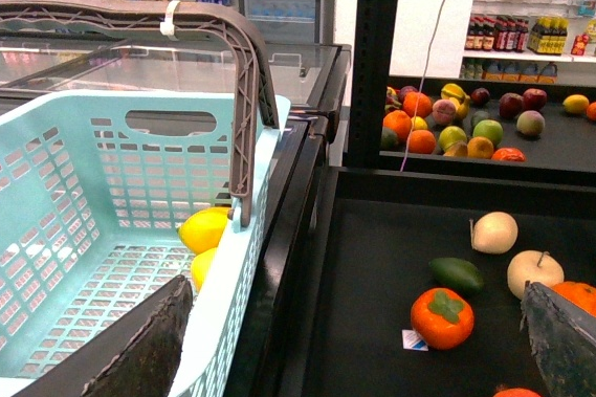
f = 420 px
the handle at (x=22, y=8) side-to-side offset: left by 7.4 inches
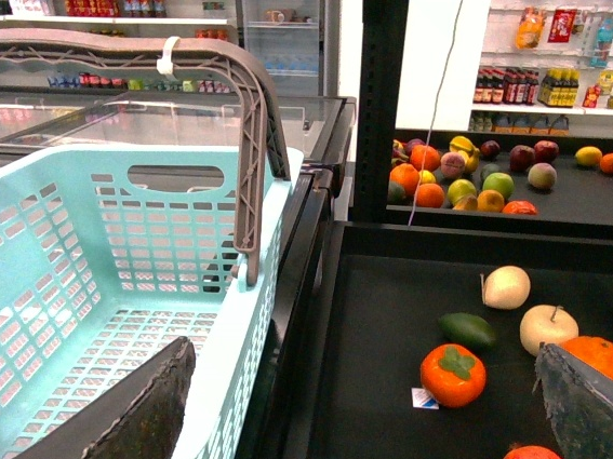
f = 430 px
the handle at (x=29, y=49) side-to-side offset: left by 7.1 inches
